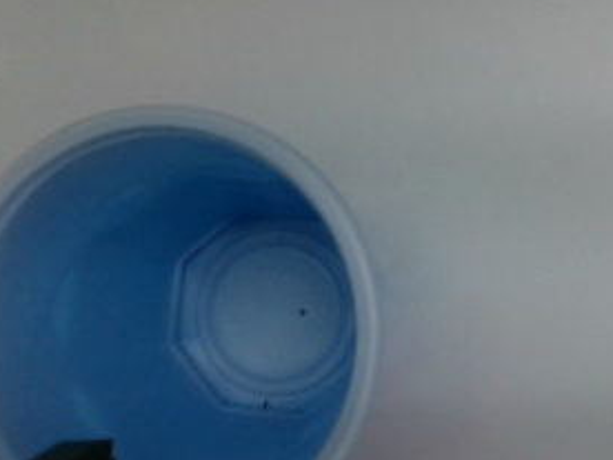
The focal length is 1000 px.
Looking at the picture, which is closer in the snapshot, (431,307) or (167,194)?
(167,194)

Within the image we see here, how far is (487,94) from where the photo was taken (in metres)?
0.234

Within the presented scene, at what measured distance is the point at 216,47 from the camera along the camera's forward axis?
9.82 inches

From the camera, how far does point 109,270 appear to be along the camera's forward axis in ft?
0.693

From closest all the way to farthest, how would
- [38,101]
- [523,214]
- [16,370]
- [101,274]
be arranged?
1. [16,370]
2. [101,274]
3. [523,214]
4. [38,101]

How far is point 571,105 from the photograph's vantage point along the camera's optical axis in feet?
0.755

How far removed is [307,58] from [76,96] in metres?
0.058

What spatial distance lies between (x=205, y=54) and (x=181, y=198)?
4.6cm

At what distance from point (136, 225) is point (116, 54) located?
0.059m

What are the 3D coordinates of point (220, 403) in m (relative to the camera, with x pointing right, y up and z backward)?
(-0.020, -0.040, -0.239)

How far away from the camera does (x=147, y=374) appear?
0.734 feet

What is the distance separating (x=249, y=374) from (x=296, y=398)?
0.042 ft

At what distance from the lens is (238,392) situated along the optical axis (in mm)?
243

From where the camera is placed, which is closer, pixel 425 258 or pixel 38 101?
pixel 425 258

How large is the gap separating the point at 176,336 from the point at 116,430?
1.67 inches

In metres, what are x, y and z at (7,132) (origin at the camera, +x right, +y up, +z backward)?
(-0.073, 0.024, -0.261)

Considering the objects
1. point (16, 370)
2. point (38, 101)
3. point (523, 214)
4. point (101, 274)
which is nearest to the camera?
point (16, 370)

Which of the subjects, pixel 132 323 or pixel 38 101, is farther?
pixel 38 101

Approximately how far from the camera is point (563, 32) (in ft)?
0.757

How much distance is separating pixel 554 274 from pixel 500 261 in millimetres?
13

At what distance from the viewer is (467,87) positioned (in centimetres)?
23.5

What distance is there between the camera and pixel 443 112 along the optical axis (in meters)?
0.237

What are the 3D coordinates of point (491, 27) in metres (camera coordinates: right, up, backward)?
(0.044, 0.048, -0.234)
